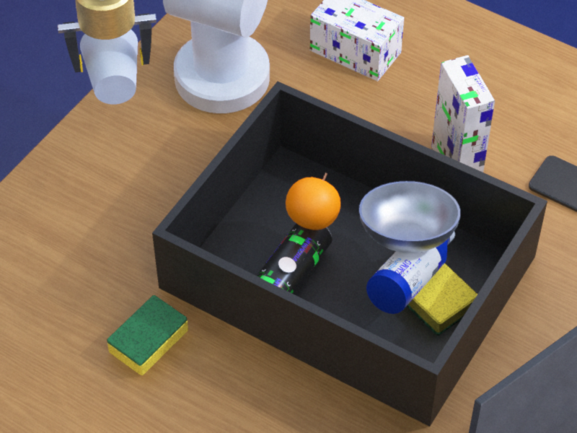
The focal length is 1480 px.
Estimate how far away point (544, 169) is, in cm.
205.2
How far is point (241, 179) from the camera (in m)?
2.008
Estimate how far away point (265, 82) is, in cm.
213.1
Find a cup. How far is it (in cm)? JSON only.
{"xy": [112, 66], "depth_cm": 172.6}
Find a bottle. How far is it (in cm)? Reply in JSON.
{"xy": [404, 277], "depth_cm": 182.1}
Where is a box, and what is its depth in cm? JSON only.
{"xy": [357, 35], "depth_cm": 211.9}
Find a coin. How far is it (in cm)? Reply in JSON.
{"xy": [287, 265], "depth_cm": 189.1}
